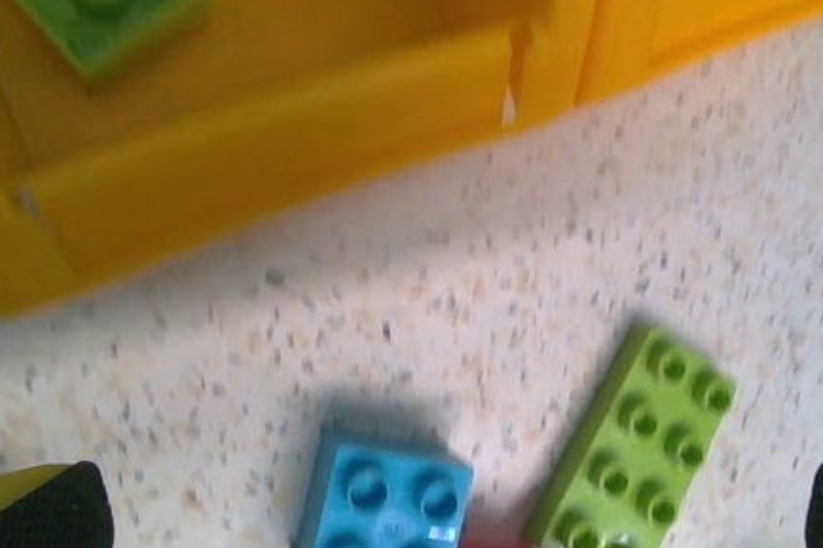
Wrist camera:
### Which horizontal direction does the blue lego at pixel x=384, y=512 take toward the green brick at pixel x=603, y=516 in this image, right or left?
right

### Along the gripper's pointing axis, does a displacement of 1.2 inches bring the fingertips beyond the plane level with the green brick at pixel x=603, y=516?
no

